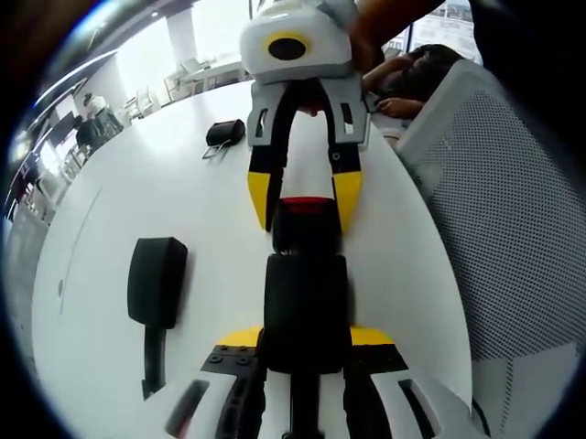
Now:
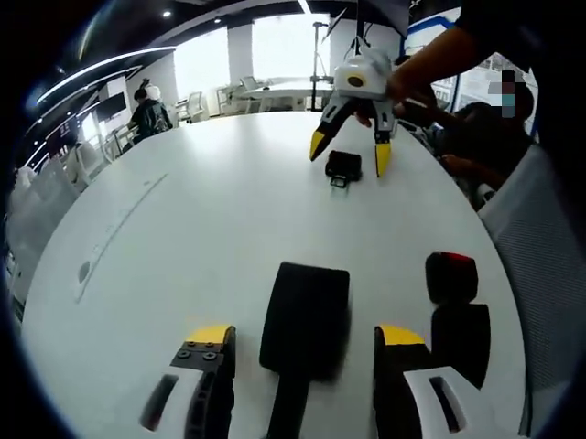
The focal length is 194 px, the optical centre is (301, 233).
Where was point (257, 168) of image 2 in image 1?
[160, 158]
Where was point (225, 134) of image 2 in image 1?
[149, 131]
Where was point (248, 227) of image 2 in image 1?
[142, 213]
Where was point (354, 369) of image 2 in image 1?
[193, 320]
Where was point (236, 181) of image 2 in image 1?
[143, 175]
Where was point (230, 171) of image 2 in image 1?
[141, 167]
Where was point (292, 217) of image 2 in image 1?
[170, 195]
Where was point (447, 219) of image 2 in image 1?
hidden
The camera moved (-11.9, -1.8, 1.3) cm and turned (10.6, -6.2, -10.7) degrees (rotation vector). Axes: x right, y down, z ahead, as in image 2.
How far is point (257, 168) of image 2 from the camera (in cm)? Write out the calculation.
In image 1: (160, 158)
Lens distortion: too large to triangulate
Depth: about 27.5 cm
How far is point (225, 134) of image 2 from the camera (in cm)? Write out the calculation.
In image 1: (149, 131)
Lens distortion: too large to triangulate
Depth: about 41.5 cm
